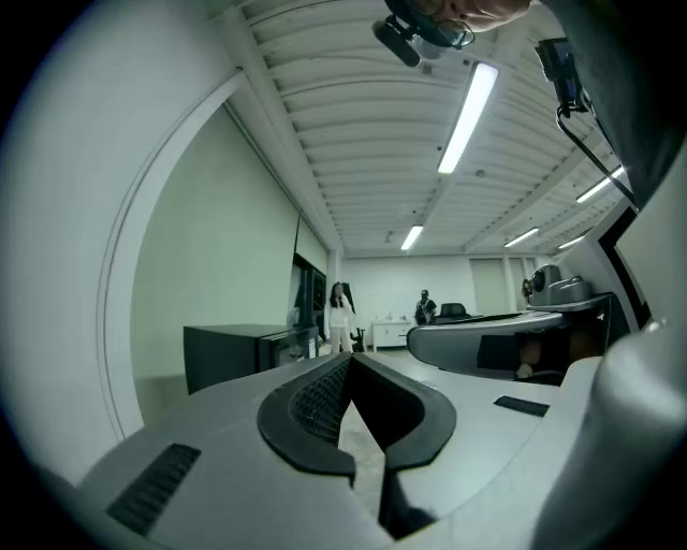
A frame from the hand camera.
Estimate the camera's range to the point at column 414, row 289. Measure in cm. 453.9 cm
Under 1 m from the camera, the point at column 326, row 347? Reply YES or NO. NO
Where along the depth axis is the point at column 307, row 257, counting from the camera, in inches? 111.1 in
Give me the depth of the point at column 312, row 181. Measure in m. 2.211 m
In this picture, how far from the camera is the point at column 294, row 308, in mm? 2848 mm
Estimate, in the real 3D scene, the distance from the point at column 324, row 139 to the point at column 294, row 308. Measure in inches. 104.8 in
